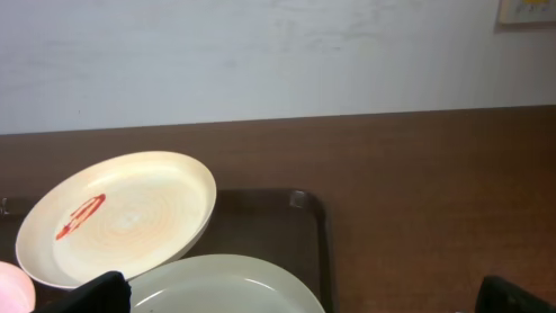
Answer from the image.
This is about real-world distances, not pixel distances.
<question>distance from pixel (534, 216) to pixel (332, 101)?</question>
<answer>13.6 inches</answer>
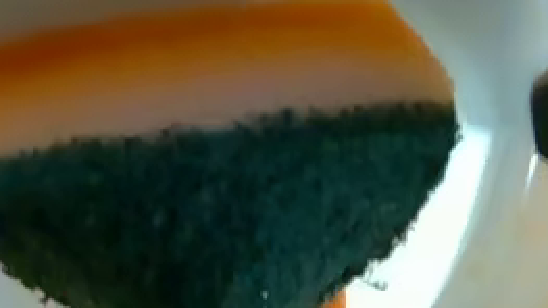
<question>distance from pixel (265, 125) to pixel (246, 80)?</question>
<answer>0.3 inches</answer>
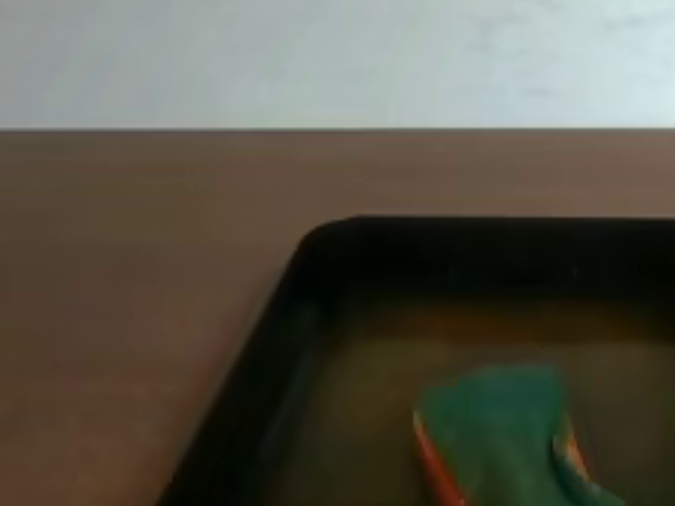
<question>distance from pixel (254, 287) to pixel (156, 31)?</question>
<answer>9.7 inches</answer>
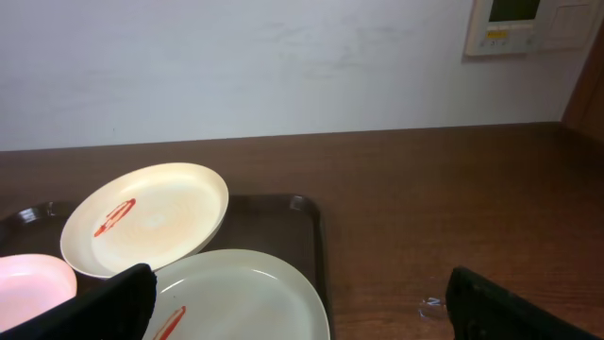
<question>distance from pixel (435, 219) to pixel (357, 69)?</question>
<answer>12.6 inches</answer>
